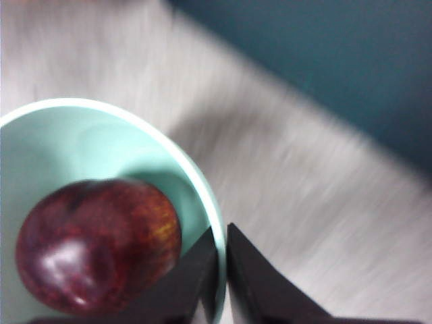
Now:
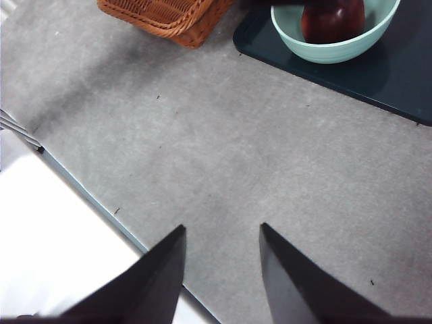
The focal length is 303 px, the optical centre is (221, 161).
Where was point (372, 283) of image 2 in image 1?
out of view
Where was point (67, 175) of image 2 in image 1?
out of view
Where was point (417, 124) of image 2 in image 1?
out of view
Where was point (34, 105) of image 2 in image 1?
out of view
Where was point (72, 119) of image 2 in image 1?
out of view
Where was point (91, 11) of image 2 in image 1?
out of view
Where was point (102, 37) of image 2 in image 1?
out of view
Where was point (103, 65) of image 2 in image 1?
out of view
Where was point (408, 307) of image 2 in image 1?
out of view
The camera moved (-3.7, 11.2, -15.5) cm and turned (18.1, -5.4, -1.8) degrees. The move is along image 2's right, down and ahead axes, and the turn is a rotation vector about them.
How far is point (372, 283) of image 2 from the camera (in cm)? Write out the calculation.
Same point in image 1: out of view, so can't triangulate
Depth ≈ 24.8 cm
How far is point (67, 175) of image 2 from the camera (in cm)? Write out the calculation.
Same point in image 1: out of view, so can't triangulate
Depth ≈ 41.8 cm
